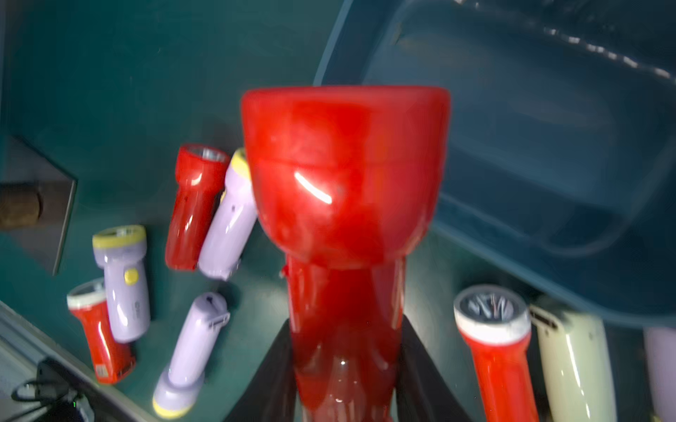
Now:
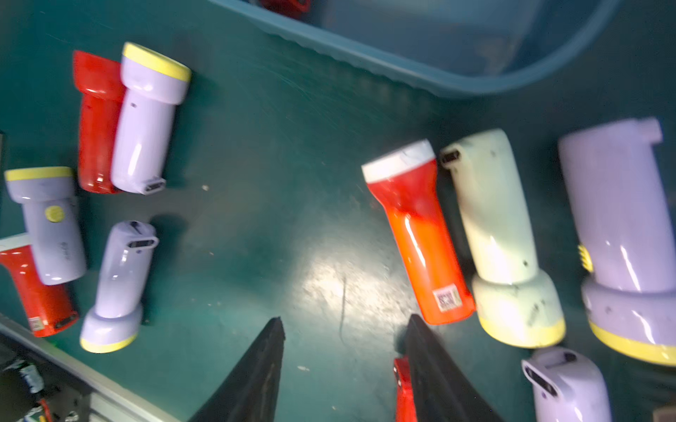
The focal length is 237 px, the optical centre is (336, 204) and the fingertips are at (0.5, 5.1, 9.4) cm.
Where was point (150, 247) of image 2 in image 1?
[222, 323]
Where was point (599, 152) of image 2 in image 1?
out of view
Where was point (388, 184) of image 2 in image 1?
[488, 346]
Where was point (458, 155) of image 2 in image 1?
[555, 327]
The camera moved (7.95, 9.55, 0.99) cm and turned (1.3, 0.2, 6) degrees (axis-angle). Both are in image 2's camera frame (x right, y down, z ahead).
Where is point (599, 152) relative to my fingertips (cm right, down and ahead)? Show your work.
Match in image 1: out of view, so can't triangulate
Estimated depth ≈ 13.2 cm
Right of the camera ≈ 14.8 cm
Down from the camera ≈ -2.7 cm
Offset = (right, down, depth) − fingertips = (14.8, -2.7, 13.2) − (0.5, 5.1, 9.4) = (14.3, -7.8, 3.8) cm
Would closing now pinch that exact spot? no
